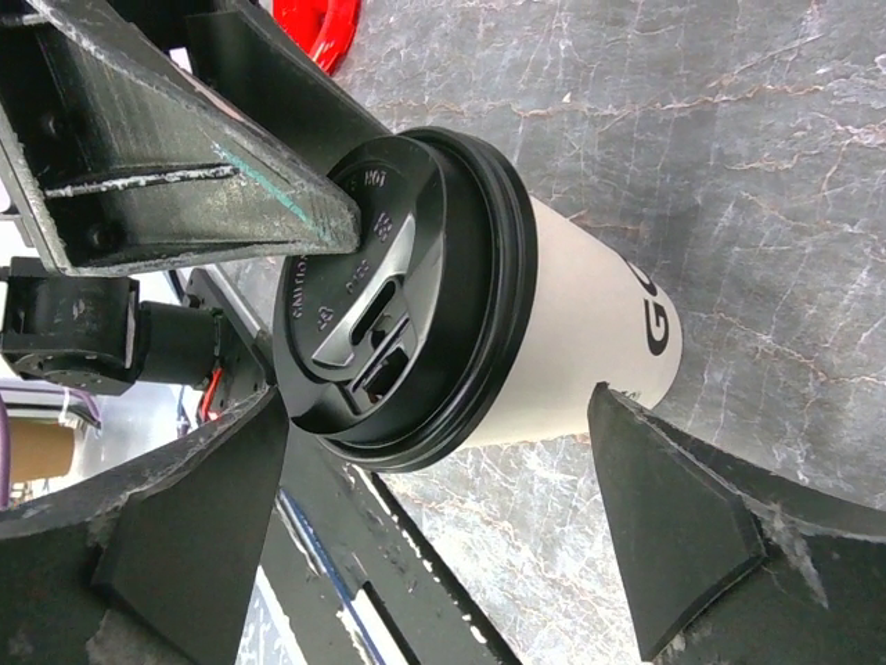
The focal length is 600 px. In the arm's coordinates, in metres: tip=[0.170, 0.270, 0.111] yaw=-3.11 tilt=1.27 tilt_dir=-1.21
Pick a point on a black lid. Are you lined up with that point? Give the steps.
Black lid: pixel (403, 312)
Where the gripper would land, going straight down: (436, 401)
Offset right in the image ≈ 0.009 m (as if seen from straight overhead; perspective puts the point's pixel left of the landing spot)
Offset up in the image ≈ 0.018 m
Image right, in the arm's axes = (cos(yaw), sin(yaw)) = (cos(-3.11), sin(-3.11)) = (-1.000, -0.032)
Image up, in the arm's axes = (-sin(yaw), cos(yaw)) = (0.032, -1.000)
Move = offset right · image right + offset up · image up = 0.009 · (-1.000, -0.032) + 0.018 · (0.032, -1.000) = (-0.008, -0.018) m
Goal = tip + move = (0.170, 0.270) + (-0.008, -0.018) = (0.162, 0.252) m
Length of the move = √((-0.008)² + (-0.018)²) = 0.01970 m
Lined up (within 0.02 m)? 0.01970 < 0.02, so yes
